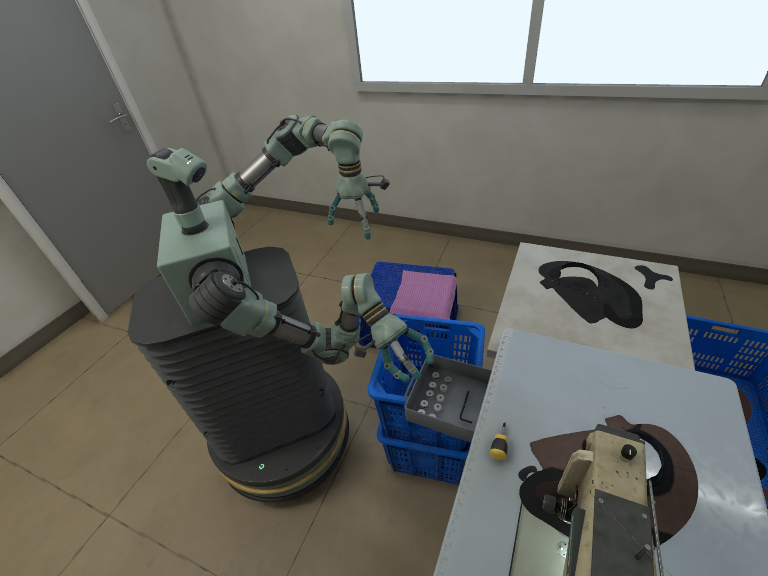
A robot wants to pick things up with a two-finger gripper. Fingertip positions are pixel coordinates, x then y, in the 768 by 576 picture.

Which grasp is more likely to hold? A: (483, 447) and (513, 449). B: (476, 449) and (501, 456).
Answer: A

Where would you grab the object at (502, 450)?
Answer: [[486, 445], [511, 452]]

